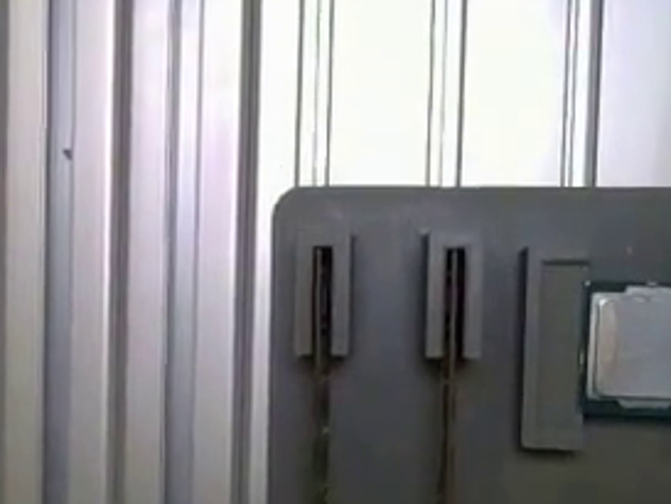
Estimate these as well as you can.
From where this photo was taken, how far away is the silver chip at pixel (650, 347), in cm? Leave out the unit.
27.2
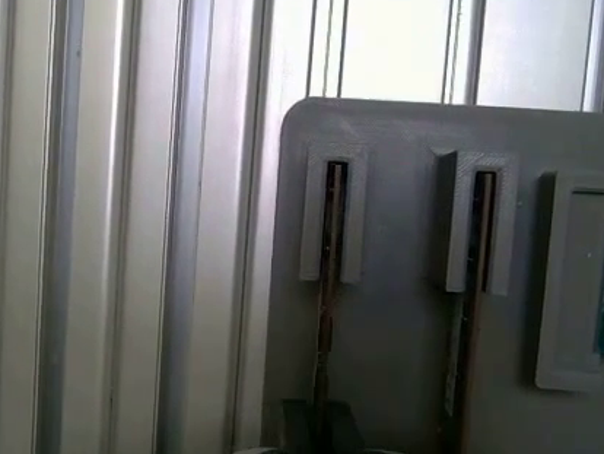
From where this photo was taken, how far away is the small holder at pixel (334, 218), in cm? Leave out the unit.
14.8
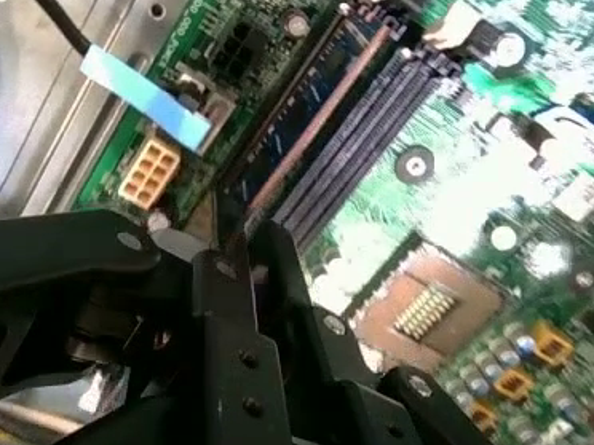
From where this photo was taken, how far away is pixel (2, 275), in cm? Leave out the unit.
8.0
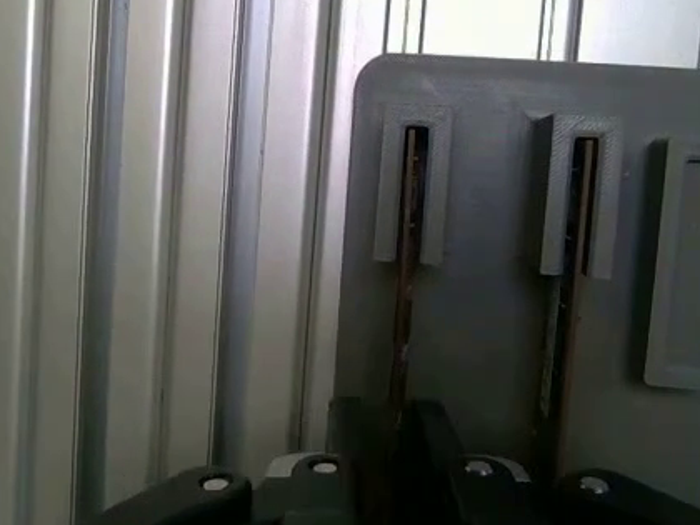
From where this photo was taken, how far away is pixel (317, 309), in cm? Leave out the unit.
17.4
